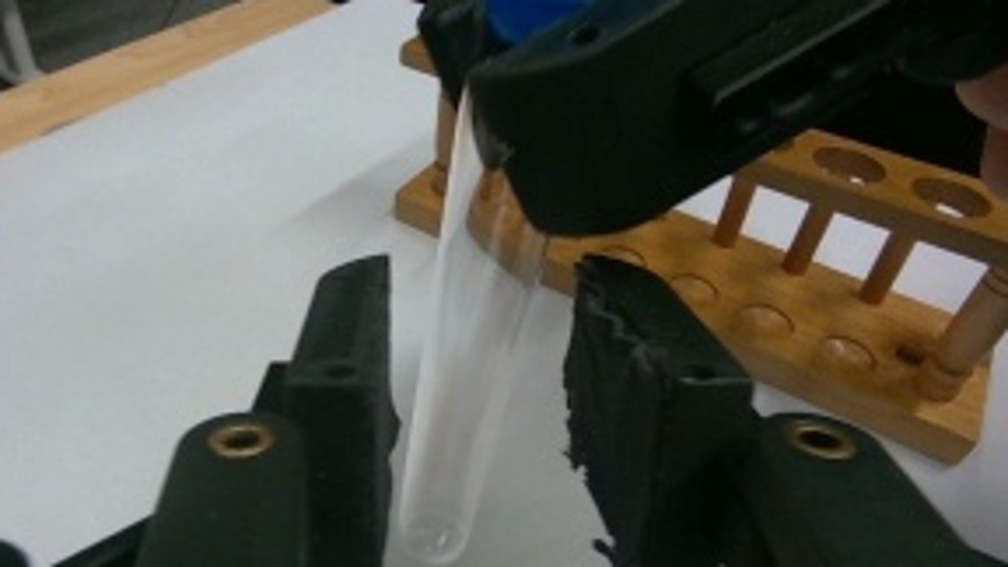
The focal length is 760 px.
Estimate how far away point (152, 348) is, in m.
0.289
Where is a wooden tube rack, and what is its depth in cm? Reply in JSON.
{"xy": [831, 337], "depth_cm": 29.0}
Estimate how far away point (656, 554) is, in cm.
7.8
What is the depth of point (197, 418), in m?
0.266
